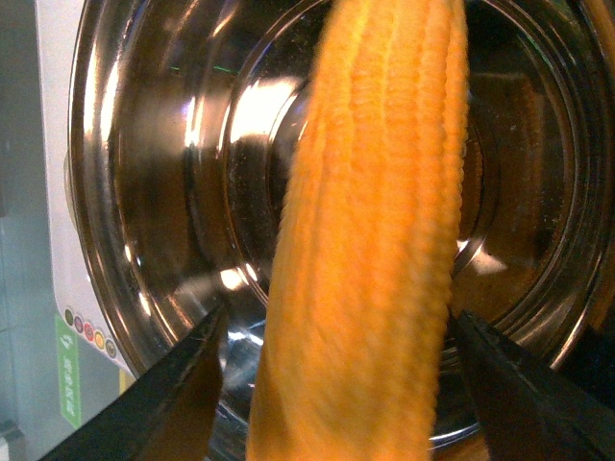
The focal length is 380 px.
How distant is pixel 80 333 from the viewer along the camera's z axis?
513 millimetres

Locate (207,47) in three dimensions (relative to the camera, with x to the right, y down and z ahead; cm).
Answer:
(-5.1, -9.6, 19.4)

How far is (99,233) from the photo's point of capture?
197 mm

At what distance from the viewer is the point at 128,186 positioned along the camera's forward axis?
203mm

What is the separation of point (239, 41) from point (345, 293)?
16.5 centimetres

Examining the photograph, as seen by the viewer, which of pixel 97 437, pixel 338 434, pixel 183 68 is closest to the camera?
pixel 97 437

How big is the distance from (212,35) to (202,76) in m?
0.022

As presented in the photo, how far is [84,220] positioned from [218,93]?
0.098 m

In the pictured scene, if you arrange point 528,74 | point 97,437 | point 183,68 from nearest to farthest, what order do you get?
point 97,437
point 528,74
point 183,68

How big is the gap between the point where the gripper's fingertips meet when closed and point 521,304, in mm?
94

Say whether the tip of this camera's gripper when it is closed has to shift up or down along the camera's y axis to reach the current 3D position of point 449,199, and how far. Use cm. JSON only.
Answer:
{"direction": "up", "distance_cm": 3.1}

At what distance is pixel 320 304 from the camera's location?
0.085 m

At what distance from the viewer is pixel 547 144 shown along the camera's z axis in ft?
0.453

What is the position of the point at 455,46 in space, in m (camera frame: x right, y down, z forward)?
(0.036, -0.045, 0.091)

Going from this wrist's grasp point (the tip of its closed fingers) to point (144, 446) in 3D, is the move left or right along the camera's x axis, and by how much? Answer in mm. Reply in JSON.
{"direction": "left", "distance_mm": 34}

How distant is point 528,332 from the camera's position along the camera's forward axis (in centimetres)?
14.2

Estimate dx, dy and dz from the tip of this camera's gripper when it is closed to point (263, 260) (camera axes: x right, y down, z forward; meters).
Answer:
(-0.034, -0.007, 0.130)

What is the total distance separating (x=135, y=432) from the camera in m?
0.061

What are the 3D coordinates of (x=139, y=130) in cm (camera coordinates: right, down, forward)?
(-8.8, -5.5, 20.0)

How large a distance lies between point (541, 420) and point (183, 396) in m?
0.066

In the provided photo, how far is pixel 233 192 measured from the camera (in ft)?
0.756

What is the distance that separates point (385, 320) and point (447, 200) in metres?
0.030

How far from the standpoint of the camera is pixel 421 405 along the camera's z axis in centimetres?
8.5

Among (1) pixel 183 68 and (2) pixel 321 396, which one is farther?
(1) pixel 183 68

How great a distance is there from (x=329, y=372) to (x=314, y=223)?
33mm

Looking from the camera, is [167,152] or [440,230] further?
[167,152]

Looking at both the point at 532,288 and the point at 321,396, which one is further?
the point at 532,288
